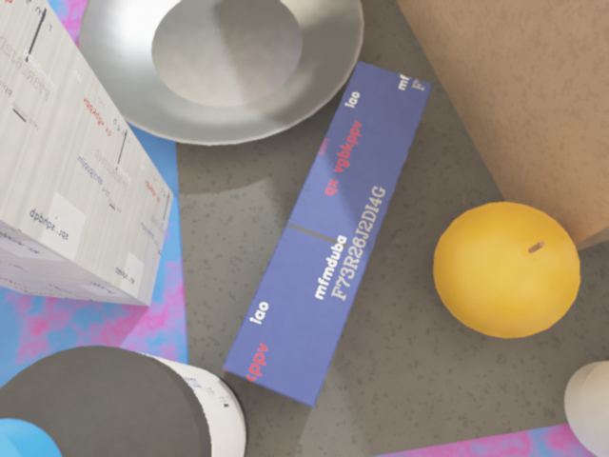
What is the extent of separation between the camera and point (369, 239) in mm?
228

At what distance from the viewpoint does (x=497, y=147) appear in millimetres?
268

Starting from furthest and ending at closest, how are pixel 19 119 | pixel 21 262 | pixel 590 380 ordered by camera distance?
pixel 590 380 > pixel 21 262 > pixel 19 119

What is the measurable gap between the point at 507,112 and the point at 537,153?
2.9cm

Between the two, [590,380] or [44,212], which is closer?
[44,212]

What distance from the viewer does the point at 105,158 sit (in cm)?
19.0

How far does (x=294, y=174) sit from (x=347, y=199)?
0.194ft

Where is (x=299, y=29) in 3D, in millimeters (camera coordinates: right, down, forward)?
(-4, -138, 318)

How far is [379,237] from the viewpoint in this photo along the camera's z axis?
0.884ft

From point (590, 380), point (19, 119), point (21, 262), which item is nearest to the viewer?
point (19, 119)

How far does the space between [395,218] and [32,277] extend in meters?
0.192

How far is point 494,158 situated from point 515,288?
10.3 cm

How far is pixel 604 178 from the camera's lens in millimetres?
198

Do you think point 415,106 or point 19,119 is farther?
point 415,106

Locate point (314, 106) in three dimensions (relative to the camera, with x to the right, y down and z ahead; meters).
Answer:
(0.006, -0.073, 0.273)

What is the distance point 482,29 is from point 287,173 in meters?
0.134

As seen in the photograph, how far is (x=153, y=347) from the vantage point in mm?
250

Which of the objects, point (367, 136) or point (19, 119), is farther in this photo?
point (367, 136)

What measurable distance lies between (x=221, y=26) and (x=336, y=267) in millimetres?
200

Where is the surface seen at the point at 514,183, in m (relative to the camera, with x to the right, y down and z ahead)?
(0.120, -0.026, 0.263)

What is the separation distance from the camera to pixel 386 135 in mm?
248

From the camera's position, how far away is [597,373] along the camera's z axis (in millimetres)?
223

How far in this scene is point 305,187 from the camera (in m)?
0.238
